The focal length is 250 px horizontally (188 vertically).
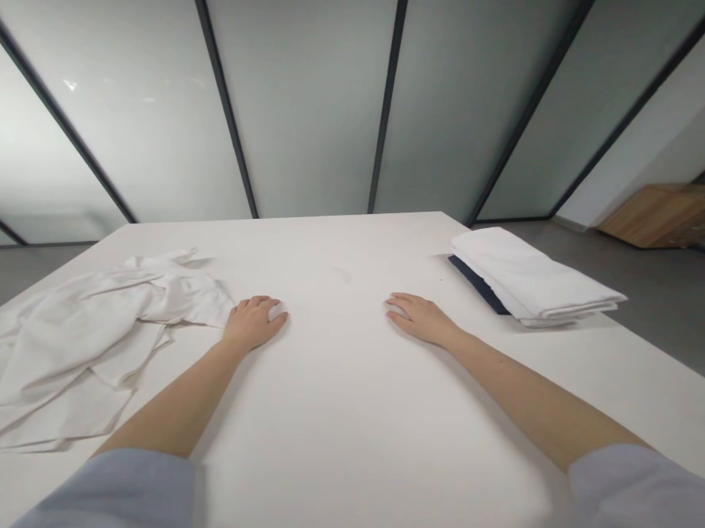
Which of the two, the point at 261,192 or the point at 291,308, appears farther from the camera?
the point at 261,192

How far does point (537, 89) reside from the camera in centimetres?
166.9

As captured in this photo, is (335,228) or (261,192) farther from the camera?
(261,192)

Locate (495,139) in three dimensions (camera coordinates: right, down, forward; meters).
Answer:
(0.993, -1.170, 1.854)

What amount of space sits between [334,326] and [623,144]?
3.182 m

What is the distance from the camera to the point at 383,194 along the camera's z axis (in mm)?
2066

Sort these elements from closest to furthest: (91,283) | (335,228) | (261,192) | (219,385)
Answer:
(219,385) → (91,283) → (335,228) → (261,192)

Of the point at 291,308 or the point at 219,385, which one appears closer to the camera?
the point at 219,385

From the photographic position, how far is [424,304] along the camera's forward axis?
18.93 inches

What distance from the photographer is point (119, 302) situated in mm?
397

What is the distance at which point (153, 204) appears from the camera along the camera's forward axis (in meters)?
1.629

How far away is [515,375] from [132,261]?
2.616 feet

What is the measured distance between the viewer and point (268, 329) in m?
0.412

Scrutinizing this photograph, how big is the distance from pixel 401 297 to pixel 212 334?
1.229 ft

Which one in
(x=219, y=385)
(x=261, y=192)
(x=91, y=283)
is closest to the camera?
(x=219, y=385)

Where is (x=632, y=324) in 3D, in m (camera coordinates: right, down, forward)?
(2.969, 0.852, 3.065)

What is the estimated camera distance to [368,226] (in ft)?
2.770

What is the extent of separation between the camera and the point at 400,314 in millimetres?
471

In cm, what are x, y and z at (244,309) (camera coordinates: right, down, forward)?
(-19.9, 11.0, 42.8)

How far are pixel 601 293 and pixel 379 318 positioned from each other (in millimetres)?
369

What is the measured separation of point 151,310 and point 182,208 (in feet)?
5.776

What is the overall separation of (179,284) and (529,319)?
2.181 feet

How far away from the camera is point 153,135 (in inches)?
53.82
